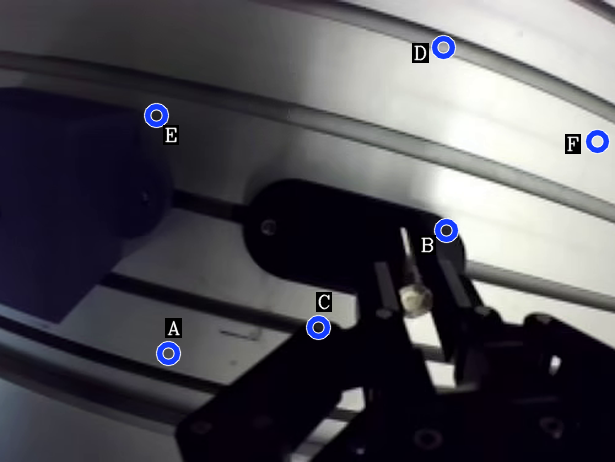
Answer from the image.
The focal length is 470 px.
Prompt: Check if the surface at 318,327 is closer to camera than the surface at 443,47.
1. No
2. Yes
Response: 2

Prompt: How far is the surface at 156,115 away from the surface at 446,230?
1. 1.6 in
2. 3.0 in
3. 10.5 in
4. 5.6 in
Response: 4

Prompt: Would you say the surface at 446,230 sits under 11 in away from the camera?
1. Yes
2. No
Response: 1

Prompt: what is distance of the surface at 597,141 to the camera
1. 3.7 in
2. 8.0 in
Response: 2

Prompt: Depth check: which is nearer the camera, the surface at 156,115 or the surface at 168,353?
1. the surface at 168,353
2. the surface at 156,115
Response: 2

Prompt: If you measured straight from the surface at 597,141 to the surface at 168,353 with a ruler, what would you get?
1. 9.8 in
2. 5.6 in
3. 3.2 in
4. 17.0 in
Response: 1

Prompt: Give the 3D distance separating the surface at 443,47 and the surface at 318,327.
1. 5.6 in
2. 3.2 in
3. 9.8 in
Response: 1

